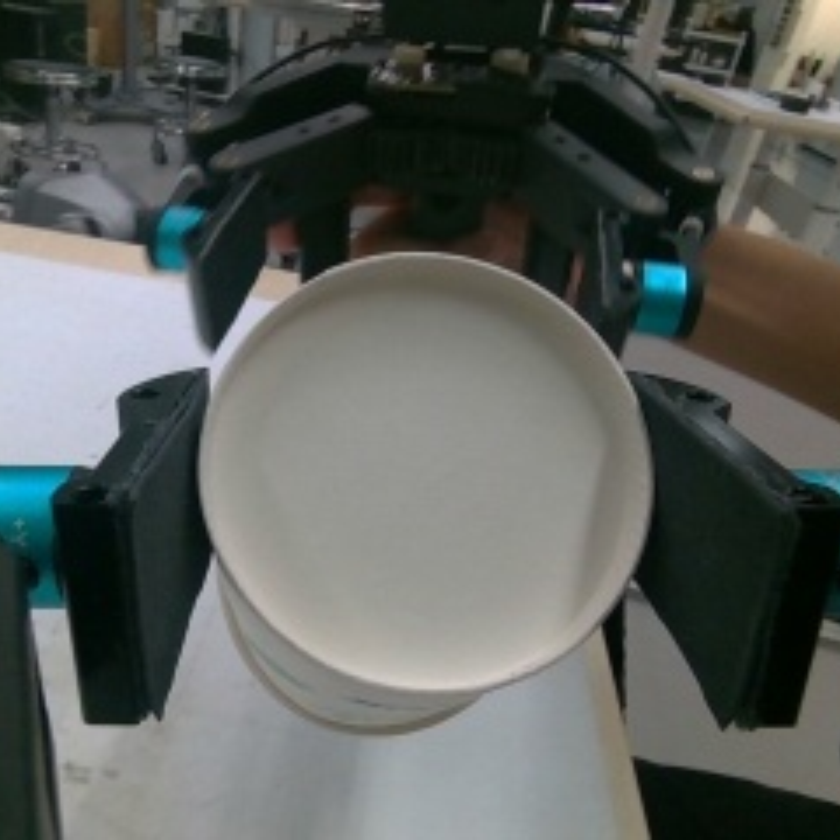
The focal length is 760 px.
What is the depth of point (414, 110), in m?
0.199
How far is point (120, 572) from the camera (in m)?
0.072
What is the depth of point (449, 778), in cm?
24.0
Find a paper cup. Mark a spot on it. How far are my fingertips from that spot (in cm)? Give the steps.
Where the fingertips would meet: pixel (411, 470), depth ≈ 11.4 cm
Paper cup: pixel (425, 463), depth ≈ 8.7 cm
Forward = object depth - fingertip depth = 8.7 - 11.4 = -2.7 cm
Right of the fingertips ≈ -0.1 cm
Down from the fingertips ≈ -0.2 cm
Total distance = sqrt(forward^2 + right^2 + down^2) = sqrt((-2.7)^2 + (-0.1)^2 + (-0.2)^2) = 2.7 cm
